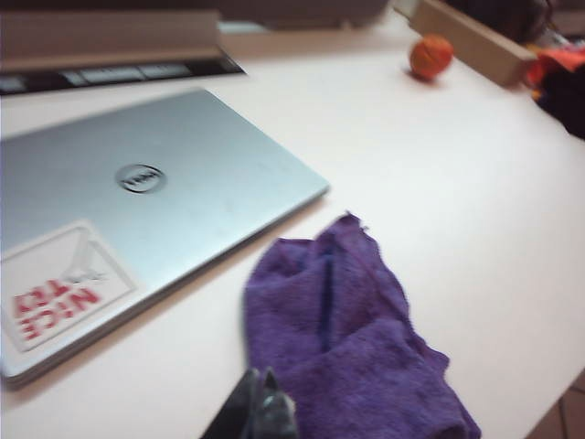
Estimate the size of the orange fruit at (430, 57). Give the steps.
Actual size ~ 7.0 cm
Edge pixels: (416, 42), (443, 70)
Size in pixels = sqrt((443 - 416)**2 + (70 - 42)**2) = 39 px
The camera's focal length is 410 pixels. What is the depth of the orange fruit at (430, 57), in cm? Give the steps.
Depth = focal length * actual size / size in pixels = 410 * 7.0 / 39 = 73.6 cm
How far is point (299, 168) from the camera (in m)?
0.473
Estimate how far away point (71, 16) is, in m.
0.543
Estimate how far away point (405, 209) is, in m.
0.494
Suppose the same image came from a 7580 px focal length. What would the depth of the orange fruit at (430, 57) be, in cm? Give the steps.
Depth = focal length * actual size / size in pixels = 7580 * 7.0 / 39 = 1360.5 cm
